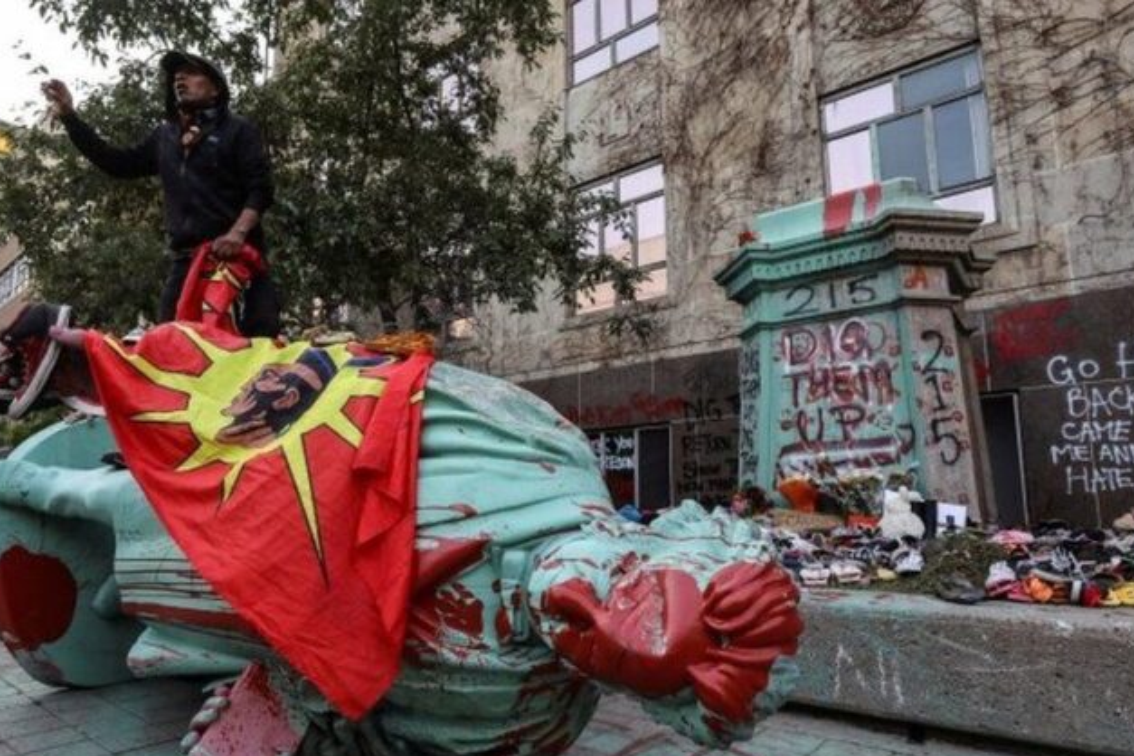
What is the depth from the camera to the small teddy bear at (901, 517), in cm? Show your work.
Opposite edges: (899, 485), (899, 541)
Actual span across the view ≈ 34.5 cm
Span in the image = 541 − 485 = 56 px
Focal length ≈ 730 px
Depth = focal length × actual span ÷ span in the image = 730 × 34.5 ÷ 56 = 449.7 cm
